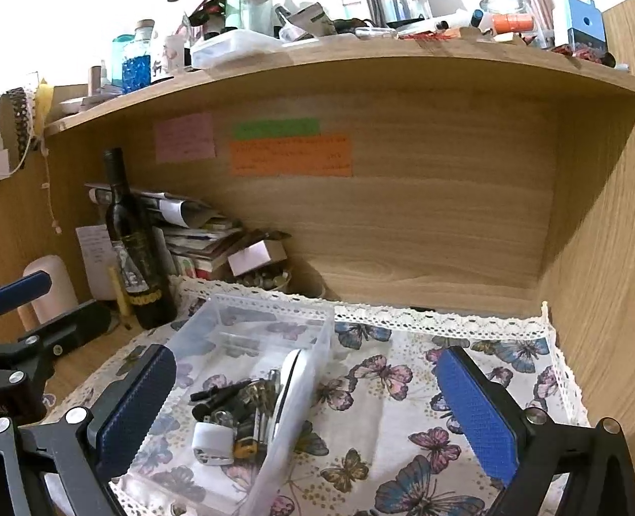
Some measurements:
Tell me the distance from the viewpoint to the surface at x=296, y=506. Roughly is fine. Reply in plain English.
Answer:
About 20cm.
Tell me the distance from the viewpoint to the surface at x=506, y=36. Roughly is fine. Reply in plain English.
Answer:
About 16cm.
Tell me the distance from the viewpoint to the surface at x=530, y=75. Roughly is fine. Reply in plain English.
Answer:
About 18cm.
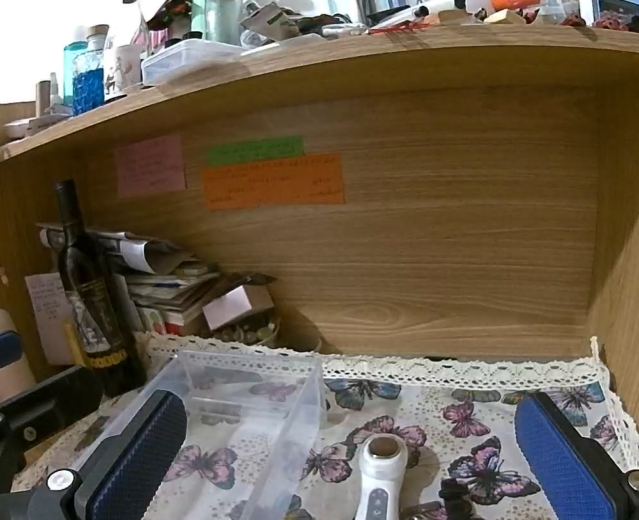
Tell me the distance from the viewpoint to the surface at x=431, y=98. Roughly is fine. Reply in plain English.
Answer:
About 41cm.
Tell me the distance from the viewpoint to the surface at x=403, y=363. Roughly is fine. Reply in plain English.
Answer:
About 43cm.
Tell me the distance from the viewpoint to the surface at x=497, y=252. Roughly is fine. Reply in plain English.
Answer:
About 44cm.
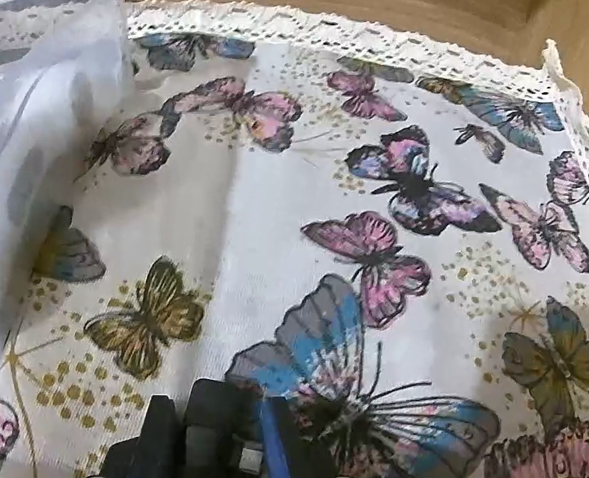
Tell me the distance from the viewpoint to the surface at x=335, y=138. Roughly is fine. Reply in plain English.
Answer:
About 21cm.
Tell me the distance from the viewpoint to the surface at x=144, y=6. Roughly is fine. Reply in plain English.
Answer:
About 26cm.
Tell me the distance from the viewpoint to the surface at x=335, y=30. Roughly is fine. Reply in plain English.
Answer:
About 27cm.
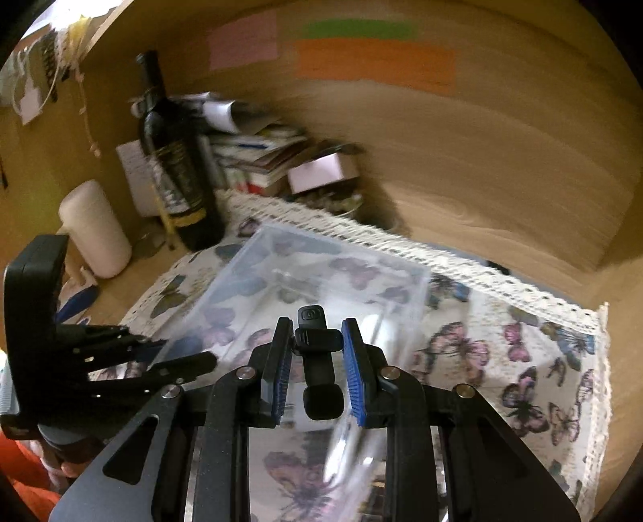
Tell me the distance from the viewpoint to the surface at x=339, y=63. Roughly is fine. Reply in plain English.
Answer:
About 23cm.
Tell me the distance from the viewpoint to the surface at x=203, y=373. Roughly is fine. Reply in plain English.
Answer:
About 15cm.
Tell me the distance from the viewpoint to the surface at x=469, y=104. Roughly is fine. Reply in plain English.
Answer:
About 20cm.
